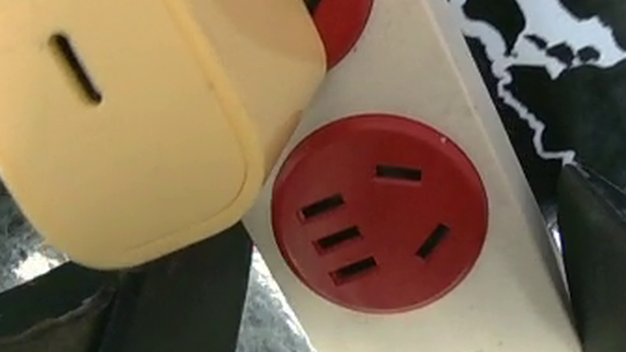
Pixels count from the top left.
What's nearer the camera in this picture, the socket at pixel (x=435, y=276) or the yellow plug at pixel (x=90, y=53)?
The nearer one is the yellow plug.
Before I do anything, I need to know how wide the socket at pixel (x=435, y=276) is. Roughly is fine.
I'd say 3cm.
